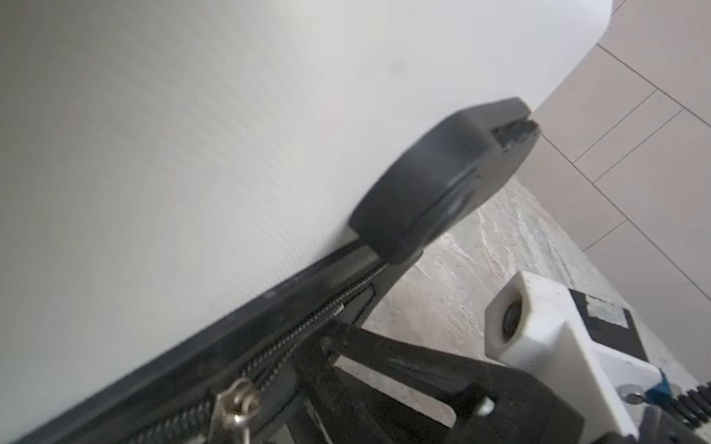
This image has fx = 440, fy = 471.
Between the spot at pixel (577, 209) and the spot at pixel (368, 288), the one more in the foreground is the spot at pixel (368, 288).
Between the spot at pixel (689, 280) and the spot at pixel (441, 81), the one more in the foreground is the spot at pixel (441, 81).
Between the spot at pixel (507, 417) and the spot at pixel (575, 163), the one more in the foreground is the spot at pixel (507, 417).
The distance from the camera to the spot at pixel (296, 94) is 63 millimetres.
The direct distance between the spot at pixel (575, 163) and the spot at pixel (507, 417) works out to 681 millimetres.
